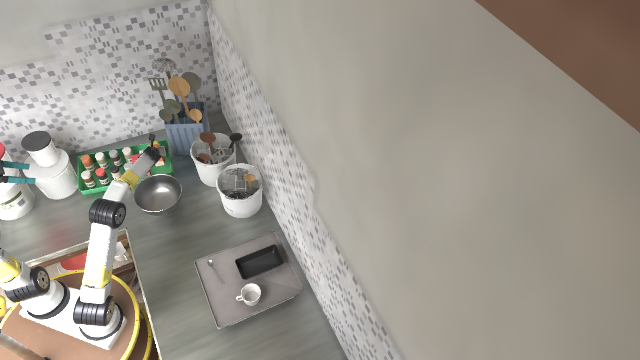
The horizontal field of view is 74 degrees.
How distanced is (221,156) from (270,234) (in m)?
0.452

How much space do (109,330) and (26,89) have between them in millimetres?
1177

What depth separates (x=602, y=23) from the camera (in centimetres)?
35.7

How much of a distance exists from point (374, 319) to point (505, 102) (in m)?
0.936

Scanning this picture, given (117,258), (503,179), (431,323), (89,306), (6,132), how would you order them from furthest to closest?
1. (117,258)
2. (6,132)
3. (89,306)
4. (431,323)
5. (503,179)

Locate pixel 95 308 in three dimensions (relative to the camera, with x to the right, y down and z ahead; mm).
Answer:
(-859, 492, 1633)

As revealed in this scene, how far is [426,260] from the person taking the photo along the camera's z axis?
36.44 inches

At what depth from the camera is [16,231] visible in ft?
6.751

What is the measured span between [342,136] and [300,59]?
0.885 feet

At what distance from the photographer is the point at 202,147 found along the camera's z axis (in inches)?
87.22

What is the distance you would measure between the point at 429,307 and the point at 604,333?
0.452 meters

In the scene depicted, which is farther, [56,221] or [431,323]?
[56,221]

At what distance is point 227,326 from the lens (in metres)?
1.852

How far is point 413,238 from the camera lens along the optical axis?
94.7 cm

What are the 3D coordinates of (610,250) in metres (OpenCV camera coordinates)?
(0.348, 0.084, 0.511)

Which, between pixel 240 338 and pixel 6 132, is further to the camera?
pixel 6 132

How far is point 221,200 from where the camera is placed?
2.246m

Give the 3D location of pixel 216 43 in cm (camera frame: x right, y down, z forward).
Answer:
(-51.9, -68.5, 214.2)

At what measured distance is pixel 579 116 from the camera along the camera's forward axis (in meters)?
0.491

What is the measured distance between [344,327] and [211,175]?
103.2 cm

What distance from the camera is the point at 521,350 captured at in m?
0.728

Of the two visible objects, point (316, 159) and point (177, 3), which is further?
point (177, 3)

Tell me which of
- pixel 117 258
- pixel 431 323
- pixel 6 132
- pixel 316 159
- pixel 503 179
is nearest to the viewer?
pixel 503 179
